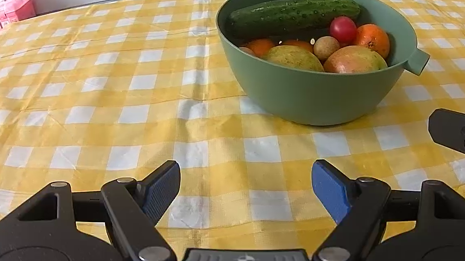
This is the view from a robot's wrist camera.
To set a sponge in the opposite half of the image from the part of the green bowl at (326, 98), should the robot put it in the right or left half?
Left
Which half, bottom or top, does the green bowl at (326, 98) occupy after the frame is given a three-quarter turn anticlockwise?
Bottom
